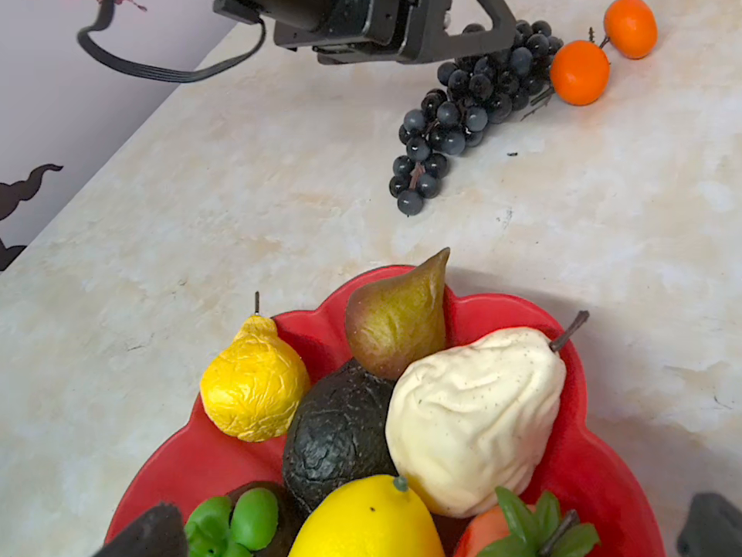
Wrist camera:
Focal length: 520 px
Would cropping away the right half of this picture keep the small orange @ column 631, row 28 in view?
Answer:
no
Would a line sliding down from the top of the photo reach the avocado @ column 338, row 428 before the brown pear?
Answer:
no
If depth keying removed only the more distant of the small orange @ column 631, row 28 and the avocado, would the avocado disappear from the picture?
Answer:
no
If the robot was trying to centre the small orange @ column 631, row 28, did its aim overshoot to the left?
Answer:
yes
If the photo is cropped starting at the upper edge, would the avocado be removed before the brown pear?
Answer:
no
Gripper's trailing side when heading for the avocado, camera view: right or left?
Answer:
right
